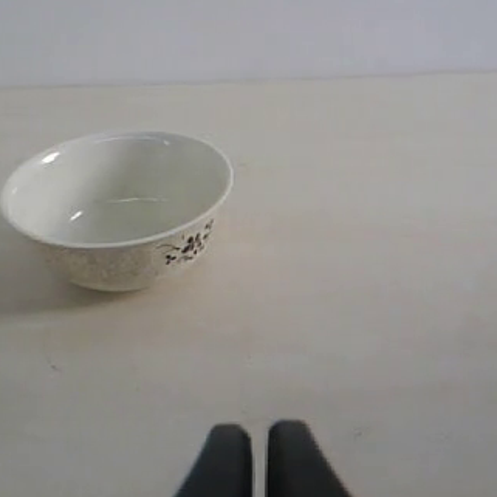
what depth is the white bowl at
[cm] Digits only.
47.3
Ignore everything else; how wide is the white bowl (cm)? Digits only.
11.0
